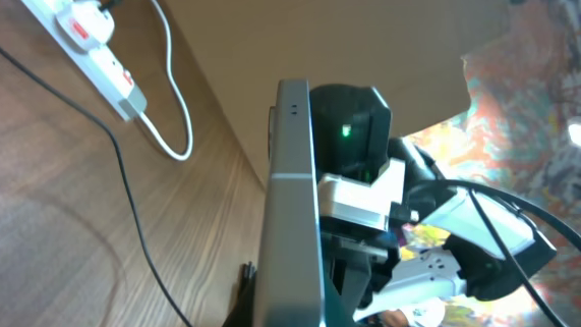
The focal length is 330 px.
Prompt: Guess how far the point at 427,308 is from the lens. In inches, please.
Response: Approximately 68.6 in

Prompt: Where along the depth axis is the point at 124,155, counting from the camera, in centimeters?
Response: Approximately 42.7 cm

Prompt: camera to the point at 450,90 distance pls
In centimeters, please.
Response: Approximately 90.5 cm

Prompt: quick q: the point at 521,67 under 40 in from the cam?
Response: No

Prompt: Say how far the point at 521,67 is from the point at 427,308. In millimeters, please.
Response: Approximately 1775 mm

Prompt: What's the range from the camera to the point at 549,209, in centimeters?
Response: Approximately 266.2 cm

